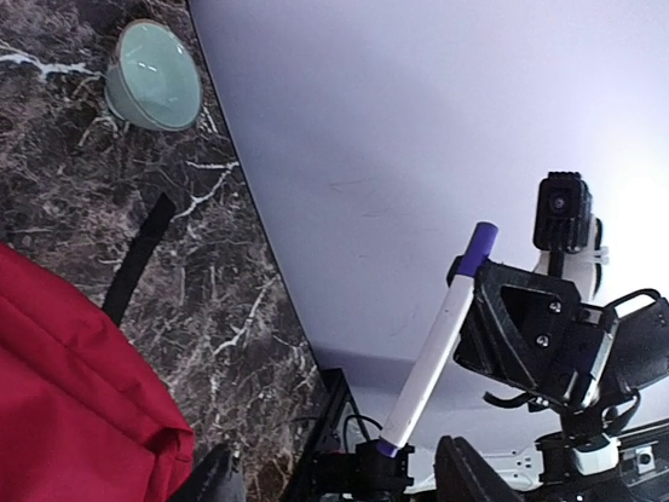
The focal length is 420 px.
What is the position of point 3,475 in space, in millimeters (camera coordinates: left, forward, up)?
(188, 159, -130)

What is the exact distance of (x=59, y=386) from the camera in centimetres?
22.0

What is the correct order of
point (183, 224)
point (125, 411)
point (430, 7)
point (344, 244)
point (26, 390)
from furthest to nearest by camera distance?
1. point (344, 244)
2. point (430, 7)
3. point (183, 224)
4. point (125, 411)
5. point (26, 390)

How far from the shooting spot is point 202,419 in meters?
0.397

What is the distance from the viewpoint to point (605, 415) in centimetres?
28.2

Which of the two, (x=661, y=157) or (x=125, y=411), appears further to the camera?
(x=661, y=157)

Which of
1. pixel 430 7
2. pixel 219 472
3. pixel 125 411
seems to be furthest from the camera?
pixel 430 7

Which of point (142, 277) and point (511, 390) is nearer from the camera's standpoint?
point (142, 277)

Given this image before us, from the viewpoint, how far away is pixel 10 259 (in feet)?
0.620

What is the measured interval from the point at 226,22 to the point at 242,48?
5.5cm

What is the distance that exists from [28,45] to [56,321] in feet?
0.802

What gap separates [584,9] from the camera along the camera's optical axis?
427mm

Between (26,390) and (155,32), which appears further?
(155,32)

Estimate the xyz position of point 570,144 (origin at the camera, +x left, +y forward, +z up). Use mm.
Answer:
(-331, 504, 147)

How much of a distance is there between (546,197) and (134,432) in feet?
1.114

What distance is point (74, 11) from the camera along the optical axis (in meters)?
0.312

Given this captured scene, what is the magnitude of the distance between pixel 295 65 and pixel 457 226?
0.339 meters

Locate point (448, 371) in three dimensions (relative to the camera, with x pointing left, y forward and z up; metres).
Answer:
(-0.201, 0.696, -0.214)

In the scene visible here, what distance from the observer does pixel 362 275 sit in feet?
2.200

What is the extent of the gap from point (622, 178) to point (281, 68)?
53.3cm

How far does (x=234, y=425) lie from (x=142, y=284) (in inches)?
7.70

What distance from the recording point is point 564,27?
0.447 meters

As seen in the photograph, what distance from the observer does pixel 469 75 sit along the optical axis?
513 mm
